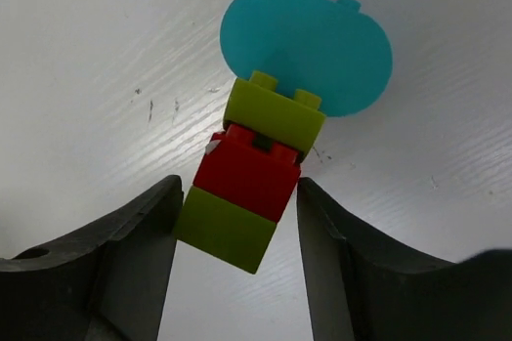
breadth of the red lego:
19 millimetres
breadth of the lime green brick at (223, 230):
18 millimetres
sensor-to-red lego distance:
123 millimetres
